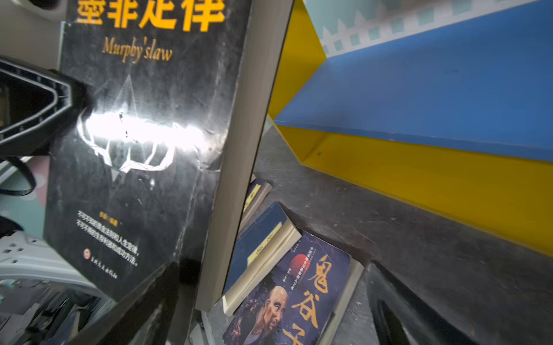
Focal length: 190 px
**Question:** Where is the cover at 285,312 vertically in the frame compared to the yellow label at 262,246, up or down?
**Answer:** down

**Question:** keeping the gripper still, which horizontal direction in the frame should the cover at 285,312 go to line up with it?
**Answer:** left

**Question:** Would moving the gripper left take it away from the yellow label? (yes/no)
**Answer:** No.

